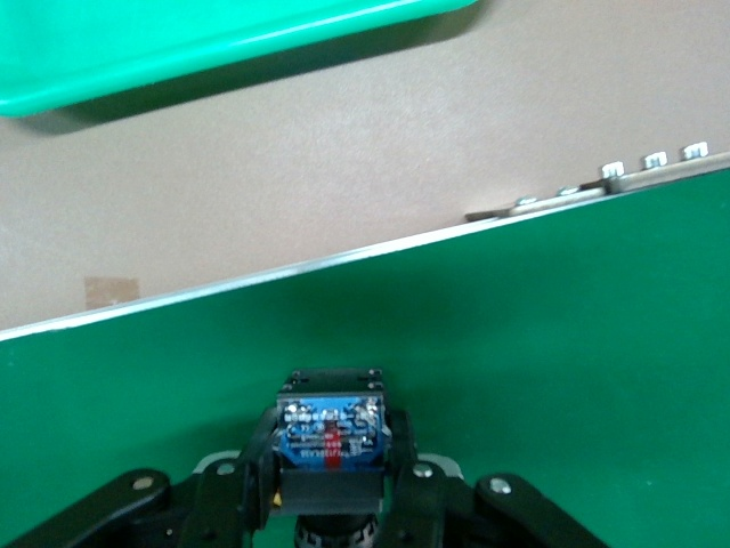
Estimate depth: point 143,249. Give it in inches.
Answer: ~9 in
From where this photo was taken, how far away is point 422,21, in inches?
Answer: ~8 in
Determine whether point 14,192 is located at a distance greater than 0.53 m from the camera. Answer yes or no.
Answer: No
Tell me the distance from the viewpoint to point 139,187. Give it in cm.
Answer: ~22 cm
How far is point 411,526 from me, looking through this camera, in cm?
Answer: ~9 cm
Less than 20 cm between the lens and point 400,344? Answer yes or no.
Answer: Yes
